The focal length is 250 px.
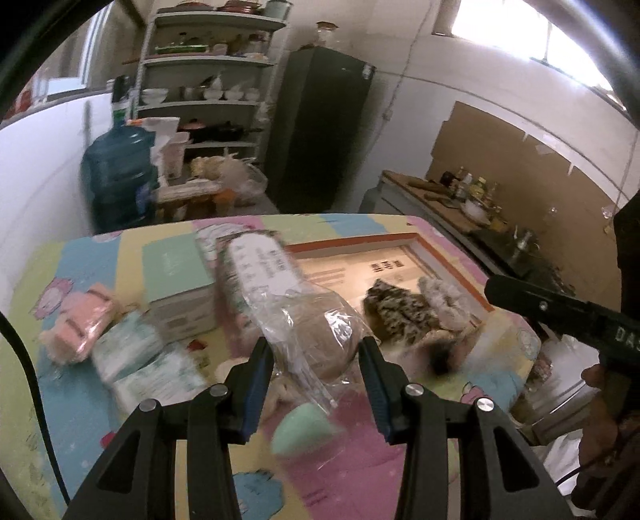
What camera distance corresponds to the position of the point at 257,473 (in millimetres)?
150

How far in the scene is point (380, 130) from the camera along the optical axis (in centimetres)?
174.6

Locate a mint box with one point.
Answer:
(176, 276)

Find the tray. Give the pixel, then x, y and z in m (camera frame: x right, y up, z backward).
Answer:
(352,240), at (0.056, 0.062, -0.388)

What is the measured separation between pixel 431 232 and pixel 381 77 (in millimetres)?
1886

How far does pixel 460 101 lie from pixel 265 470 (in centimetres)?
192.7

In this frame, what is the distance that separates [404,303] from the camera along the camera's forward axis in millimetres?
305

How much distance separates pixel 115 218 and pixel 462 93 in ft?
6.689

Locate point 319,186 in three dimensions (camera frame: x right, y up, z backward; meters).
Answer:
(0.018, 0.808, -2.032)

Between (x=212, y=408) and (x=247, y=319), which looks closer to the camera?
(x=212, y=408)

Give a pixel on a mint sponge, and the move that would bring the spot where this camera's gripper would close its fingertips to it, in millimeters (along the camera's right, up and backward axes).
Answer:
[304, 432], offset (-10, -81, -29)

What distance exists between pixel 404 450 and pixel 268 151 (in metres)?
2.242

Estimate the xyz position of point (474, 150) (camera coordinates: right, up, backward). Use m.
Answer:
(0.979, 0.809, -1.148)

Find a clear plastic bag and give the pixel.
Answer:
(320, 328)

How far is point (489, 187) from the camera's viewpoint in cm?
113.5

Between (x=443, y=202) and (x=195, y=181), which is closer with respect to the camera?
(x=195, y=181)

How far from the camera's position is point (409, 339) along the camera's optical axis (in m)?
0.279

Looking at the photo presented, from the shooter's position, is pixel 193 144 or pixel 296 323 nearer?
pixel 296 323

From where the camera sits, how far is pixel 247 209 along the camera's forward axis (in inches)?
38.91

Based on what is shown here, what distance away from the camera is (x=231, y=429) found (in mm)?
63

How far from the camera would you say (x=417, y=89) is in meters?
1.331
